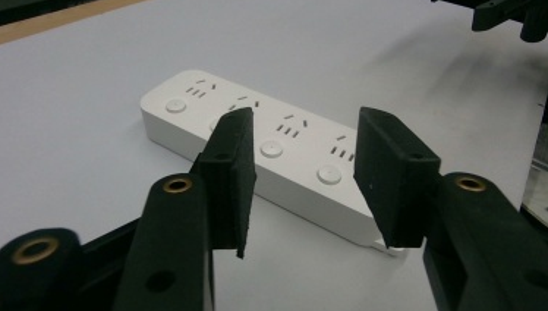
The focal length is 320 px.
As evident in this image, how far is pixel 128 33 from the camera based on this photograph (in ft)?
1.27

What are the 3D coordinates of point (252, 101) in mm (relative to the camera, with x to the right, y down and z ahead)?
(-16, -42, 249)

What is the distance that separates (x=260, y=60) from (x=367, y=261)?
243mm

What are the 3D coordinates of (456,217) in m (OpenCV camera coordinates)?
(0.039, 0.013, 0.066)

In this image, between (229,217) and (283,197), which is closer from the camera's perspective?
(229,217)

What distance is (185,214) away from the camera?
6.7 centimetres

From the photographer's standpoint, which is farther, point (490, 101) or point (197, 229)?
point (490, 101)

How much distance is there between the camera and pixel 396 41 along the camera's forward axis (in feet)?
1.30

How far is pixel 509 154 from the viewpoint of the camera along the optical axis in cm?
26.1

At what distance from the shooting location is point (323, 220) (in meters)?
0.20

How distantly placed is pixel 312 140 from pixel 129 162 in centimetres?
13.8

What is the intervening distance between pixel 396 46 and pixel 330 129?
0.23 m

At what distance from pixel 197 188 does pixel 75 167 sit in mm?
205

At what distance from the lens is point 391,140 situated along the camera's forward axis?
3.42 inches

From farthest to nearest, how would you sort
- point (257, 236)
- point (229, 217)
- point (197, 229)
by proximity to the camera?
point (257, 236)
point (229, 217)
point (197, 229)

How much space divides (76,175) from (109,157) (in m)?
0.02

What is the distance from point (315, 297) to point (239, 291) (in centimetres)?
4.2

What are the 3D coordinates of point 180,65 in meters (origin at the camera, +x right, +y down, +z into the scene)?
(-0.099, -0.096, 0.339)

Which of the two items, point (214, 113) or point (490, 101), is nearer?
point (214, 113)

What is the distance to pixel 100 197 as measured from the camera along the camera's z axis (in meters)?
0.22

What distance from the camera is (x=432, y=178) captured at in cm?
7.9

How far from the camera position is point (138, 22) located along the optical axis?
40.7 centimetres

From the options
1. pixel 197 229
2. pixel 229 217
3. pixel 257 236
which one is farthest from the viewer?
pixel 257 236
